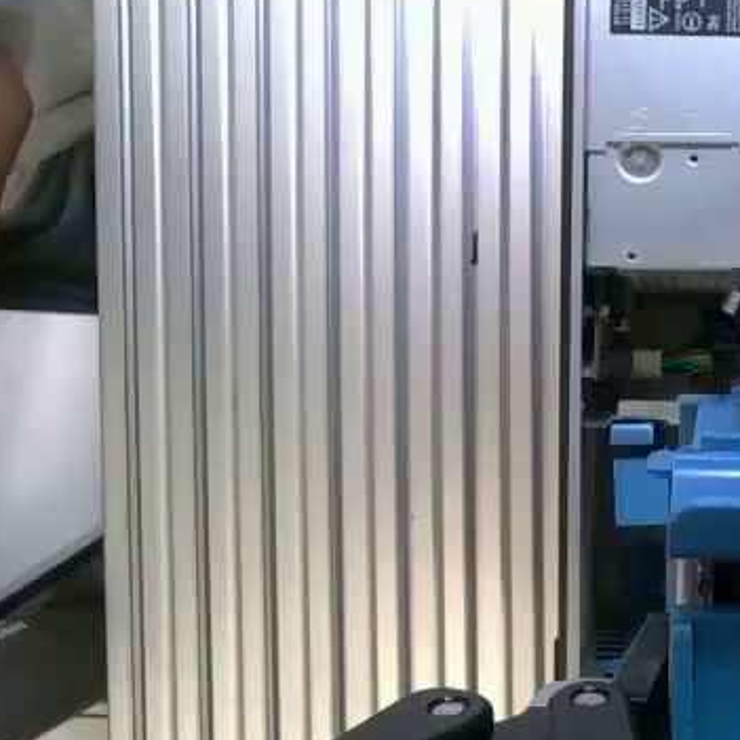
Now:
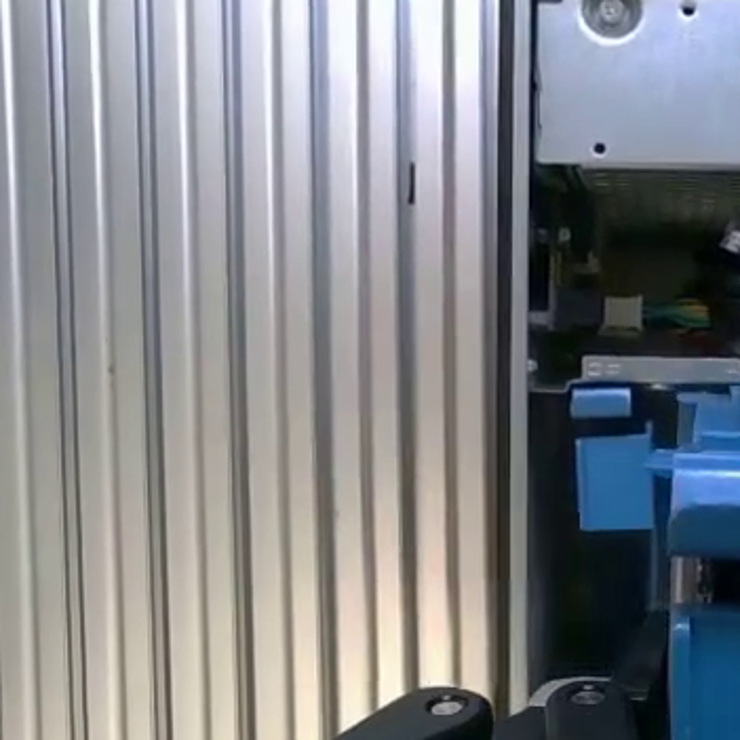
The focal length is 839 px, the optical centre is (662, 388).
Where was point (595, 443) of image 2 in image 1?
[627, 464]
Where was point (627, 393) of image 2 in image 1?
[650, 427]
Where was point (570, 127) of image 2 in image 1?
[611, 240]
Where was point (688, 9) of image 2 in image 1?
[694, 158]
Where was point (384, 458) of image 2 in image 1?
[453, 470]
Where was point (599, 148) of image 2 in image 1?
[631, 255]
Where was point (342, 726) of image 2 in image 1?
[417, 686]
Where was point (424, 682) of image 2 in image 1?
[483, 650]
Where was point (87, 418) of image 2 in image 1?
[218, 437]
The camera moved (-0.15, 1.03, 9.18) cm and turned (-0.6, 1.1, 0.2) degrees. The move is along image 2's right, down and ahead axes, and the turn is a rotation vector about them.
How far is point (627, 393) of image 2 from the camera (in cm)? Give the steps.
Match in image 1: (650, 427)
Lens distortion: small
Without the rotation = (650, 427) rotated by (0.6, -1.1, -0.2) degrees = (634, 418)
Shift in y = 418 − 393 = 25 px
Pixels from centre = 418 − 388 = 30 px
Depth = (focal length × move down − pixels from centre × move ahead) ÷ shift = (839 × 1.03 − 30 × 9.18) ÷ 25 = (864.17 − 275.4) ÷ 25 = 588.77 ÷ 25 = 23.6 cm
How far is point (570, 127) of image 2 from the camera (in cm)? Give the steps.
Match in image 1: (611, 240)
Lens distortion: small
Without the rotation = (611, 240) rotated by (0.6, -1.1, -0.2) degrees = (594, 231)
Shift in y = 231 − 127 = 104 px
Pixels from centre = 231 − 388 = -157 px
Depth = (focal length × move down − pixels from centre × move ahead) ÷ shift = (839 × 1.03 − (-157) × 9.18) ÷ 104 = (864.17 − (-1441.26)) ÷ 104 = 2305.43 ÷ 104 = 22.2 cm
